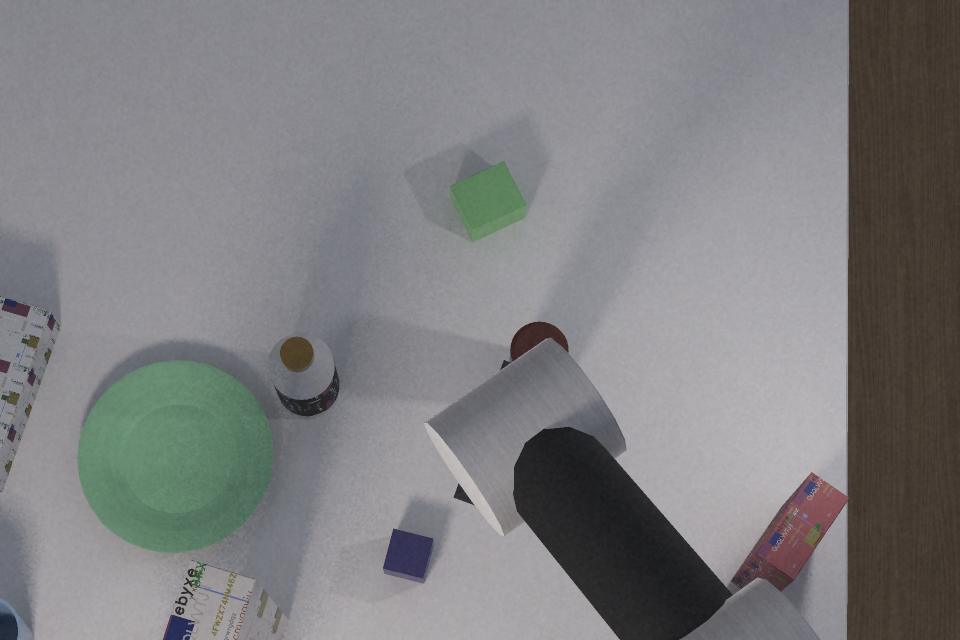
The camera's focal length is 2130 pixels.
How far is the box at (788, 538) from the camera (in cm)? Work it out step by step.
Real size ≈ 4.2 cm
Edges: (769, 525), (810, 553)
Size in pixels = √((810 − 769)² + (553 − 525)²) = 50 px
Distance = focal length × real size / size in pixels = 2130 × 4.2 / 50 = 178.9 cm
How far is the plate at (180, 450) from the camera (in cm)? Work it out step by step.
Real size ≈ 18.4 cm
Edges: (106, 526), (244, 387)
Size in pixels = √((244 − 106)² + (526 − 387)²) = 196 px
Distance = focal length × real size / size in pixels = 2130 × 18.4 / 196 = 200.0 cm
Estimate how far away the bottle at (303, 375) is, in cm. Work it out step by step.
Real size ≈ 5.7 cm
Edges: (275, 387), (334, 364)
Size in pixels = √((334 − 275)² + (387 − 364)²) = 63 px
Distance = focal length × real size / size in pixels = 2130 × 5.7 / 63 = 192.7 cm
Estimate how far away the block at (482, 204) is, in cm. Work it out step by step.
Real size ≈ 6.2 cm
Edges: (459, 215), (517, 188)
Size in pixels = √((517 − 459)² + (215 − 188)²) = 64 px
Distance = focal length × real size / size in pixels = 2130 × 6.2 / 64 = 206.3 cm
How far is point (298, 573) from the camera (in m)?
2.017
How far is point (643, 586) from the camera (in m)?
1.510
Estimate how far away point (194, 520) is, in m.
2.020
